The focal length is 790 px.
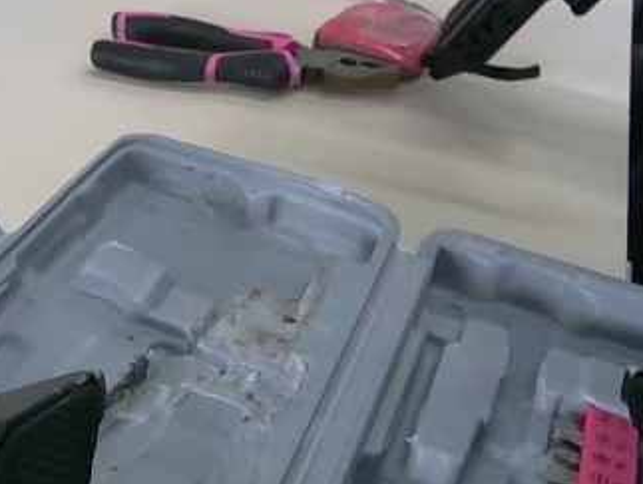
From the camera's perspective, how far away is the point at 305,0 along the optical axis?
0.500 meters

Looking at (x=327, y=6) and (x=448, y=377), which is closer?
(x=448, y=377)

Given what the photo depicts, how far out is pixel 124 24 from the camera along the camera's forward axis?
42.8 cm

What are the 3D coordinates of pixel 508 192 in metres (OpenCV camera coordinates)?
(0.084, -0.022, 0.358)

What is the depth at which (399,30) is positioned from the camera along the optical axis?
43.0 centimetres

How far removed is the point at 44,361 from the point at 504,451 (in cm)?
14.3

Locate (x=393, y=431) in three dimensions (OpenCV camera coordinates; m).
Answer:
(0.021, 0.056, 0.227)

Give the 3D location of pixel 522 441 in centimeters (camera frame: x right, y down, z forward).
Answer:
(6.1, 6.0, 23.3)

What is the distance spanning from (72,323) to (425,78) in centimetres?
25.5

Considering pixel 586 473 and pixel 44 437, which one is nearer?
pixel 44 437

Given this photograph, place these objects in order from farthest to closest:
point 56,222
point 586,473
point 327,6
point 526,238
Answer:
point 327,6
point 526,238
point 56,222
point 586,473

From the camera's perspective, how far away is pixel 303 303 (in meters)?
0.272

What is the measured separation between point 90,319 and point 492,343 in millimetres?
131

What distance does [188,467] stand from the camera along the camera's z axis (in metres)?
0.216

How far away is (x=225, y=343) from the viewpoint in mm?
254

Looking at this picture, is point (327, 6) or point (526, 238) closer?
point (526, 238)

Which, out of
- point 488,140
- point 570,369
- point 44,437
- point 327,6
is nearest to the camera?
point 44,437

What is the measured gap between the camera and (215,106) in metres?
0.391

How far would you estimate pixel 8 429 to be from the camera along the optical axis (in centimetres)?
7.1

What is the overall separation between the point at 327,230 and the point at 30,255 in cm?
10.7

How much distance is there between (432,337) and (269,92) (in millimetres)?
193

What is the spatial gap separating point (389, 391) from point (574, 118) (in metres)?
0.238

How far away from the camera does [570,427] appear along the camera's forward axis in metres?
0.235
